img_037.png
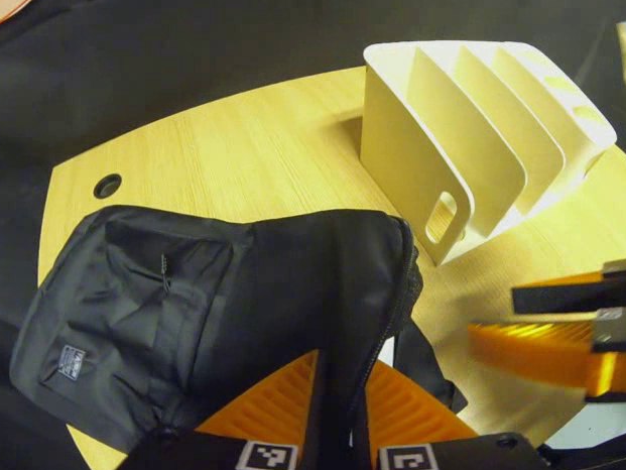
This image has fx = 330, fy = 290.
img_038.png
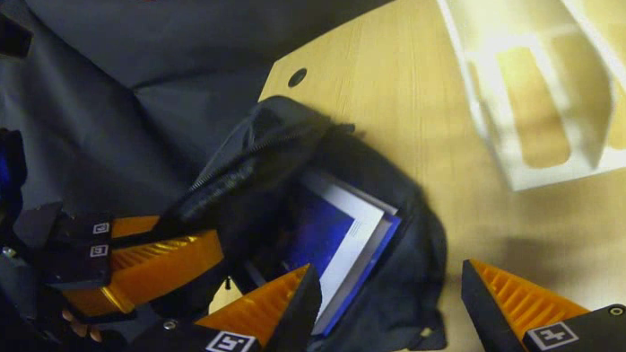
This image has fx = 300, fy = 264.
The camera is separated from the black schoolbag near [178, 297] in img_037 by 11.3 in.
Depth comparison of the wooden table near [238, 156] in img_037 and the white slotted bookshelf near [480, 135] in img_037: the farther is the wooden table.
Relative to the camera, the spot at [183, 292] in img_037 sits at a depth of 11.4 in.
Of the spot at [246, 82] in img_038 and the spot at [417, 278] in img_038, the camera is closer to the spot at [417, 278] in img_038.
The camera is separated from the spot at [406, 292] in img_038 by 8.8 in.
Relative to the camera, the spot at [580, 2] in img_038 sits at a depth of 6.0 in.
